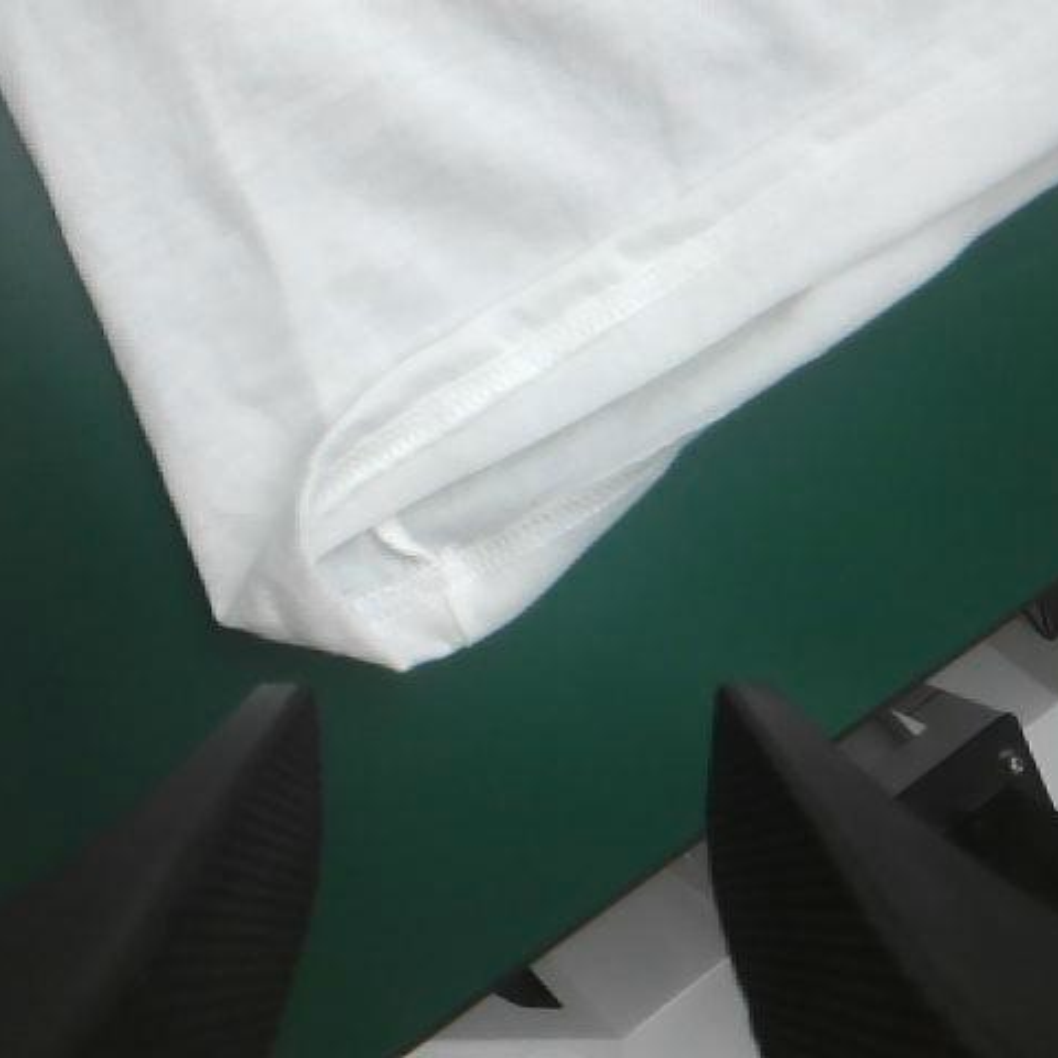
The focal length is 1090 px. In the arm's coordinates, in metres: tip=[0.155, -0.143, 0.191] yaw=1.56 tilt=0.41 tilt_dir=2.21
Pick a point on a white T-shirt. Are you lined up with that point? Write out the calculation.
White T-shirt: at (430, 265)
Going straight down, the gripper lands at: (342, 572)
Gap right in the picture ≈ 0.021 m
Gap up in the picture ≈ 0.062 m
Picture right, in the arm's axes = (cos(yaw), sin(yaw)) = (cos(1.56), sin(1.56)) = (0.011, 1.000)
Picture up, in the arm's axes = (-sin(yaw), cos(yaw)) = (-1.000, 0.011)
Move = gap right * picture right + gap up * picture up = 0.021 * (0.011, 1.000) + 0.062 * (-1.000, 0.011) = (-0.062, 0.022) m
Target = tip + move = (0.155, -0.143) + (-0.062, 0.022) = (0.093, -0.121) m
Length of the move = sqrt((-0.062)^2 + 0.022^2) = 0.066 m
Lined up (within 0.02 m)? 0.066 >= 0.02, so no
